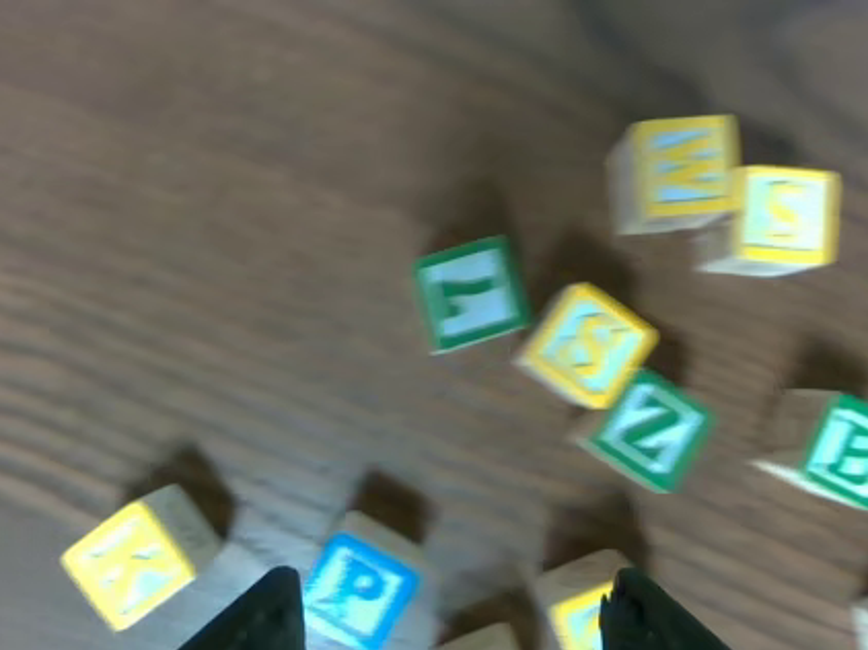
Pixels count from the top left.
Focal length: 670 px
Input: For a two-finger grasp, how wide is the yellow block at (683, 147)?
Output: 3.3 centimetres
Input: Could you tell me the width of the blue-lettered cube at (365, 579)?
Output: 3.1 centimetres
